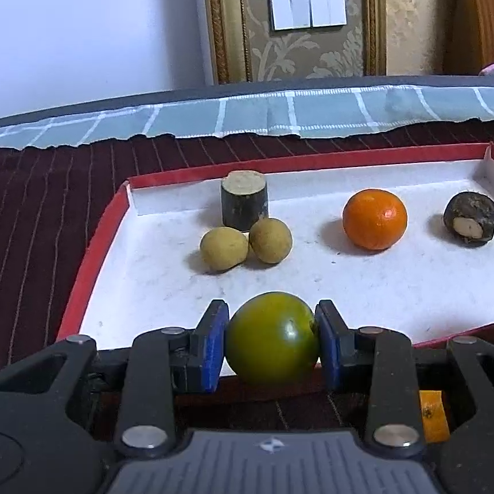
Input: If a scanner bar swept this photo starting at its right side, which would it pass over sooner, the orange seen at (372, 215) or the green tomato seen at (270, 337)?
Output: The orange.
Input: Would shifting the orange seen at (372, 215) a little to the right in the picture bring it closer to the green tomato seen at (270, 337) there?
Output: No.
